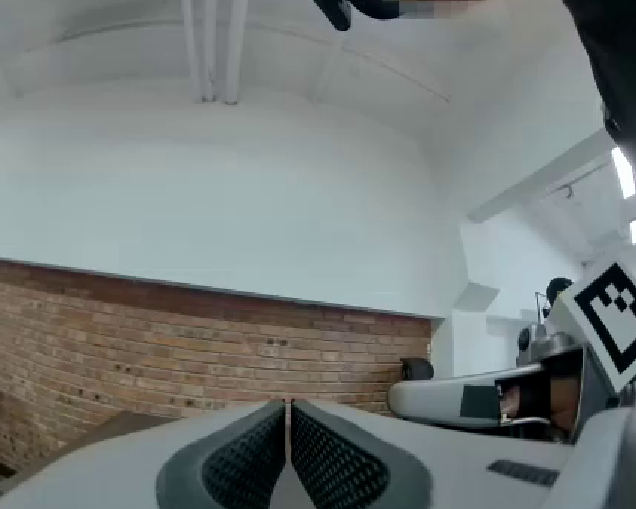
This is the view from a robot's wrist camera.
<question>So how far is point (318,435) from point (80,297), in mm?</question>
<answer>It comes to 1432 millimetres.</answer>
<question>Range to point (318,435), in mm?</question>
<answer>70 millimetres.</answer>
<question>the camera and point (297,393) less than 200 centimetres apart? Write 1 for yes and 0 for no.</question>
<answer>1</answer>
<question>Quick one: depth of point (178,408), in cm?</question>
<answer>It's about 78.3 centimetres away.</answer>
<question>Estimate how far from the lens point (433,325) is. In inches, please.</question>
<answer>Depth: 58.6 inches.</answer>
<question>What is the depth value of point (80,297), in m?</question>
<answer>Roughly 0.774 metres.</answer>
